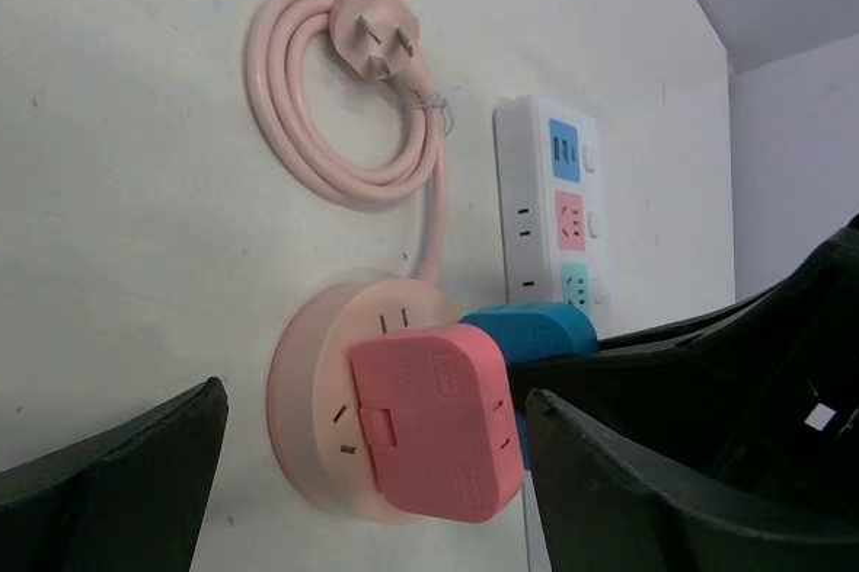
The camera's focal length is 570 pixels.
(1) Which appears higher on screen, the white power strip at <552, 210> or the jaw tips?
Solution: the white power strip at <552, 210>
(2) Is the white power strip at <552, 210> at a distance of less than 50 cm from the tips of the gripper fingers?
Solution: yep
